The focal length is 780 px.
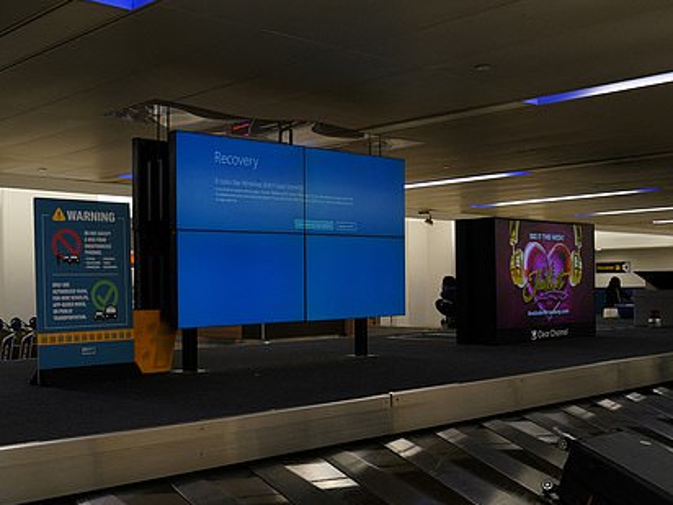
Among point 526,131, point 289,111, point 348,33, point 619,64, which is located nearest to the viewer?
point 348,33

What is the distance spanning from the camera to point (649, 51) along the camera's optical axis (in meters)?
6.84

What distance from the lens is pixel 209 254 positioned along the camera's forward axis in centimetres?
640

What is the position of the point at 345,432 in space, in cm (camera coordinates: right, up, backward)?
(5, -107, -459)

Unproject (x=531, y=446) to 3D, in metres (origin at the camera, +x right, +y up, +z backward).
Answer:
(1.30, -1.30, -5.25)

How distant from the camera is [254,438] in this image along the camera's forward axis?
13.6 feet

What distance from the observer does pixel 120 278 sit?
237 inches

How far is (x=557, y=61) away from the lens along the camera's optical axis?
7.11 metres

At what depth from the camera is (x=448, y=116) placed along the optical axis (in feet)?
30.5

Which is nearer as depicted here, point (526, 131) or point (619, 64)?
point (619, 64)

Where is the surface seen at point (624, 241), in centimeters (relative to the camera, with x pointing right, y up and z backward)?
(1318, 50, -3670)

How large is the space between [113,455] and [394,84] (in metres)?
5.18

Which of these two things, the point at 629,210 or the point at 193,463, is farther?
the point at 629,210

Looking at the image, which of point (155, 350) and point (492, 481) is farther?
point (155, 350)

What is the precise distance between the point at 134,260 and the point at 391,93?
10.6 ft

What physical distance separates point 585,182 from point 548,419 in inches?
415

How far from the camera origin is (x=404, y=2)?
5498mm

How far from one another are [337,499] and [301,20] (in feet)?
11.6

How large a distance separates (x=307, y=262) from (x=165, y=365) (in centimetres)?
158

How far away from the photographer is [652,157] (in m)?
12.8

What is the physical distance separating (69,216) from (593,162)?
9.85 m

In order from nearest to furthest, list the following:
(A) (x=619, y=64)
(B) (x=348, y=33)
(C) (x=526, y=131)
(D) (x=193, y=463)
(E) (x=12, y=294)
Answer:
(D) (x=193, y=463), (B) (x=348, y=33), (A) (x=619, y=64), (C) (x=526, y=131), (E) (x=12, y=294)

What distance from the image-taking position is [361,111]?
893cm
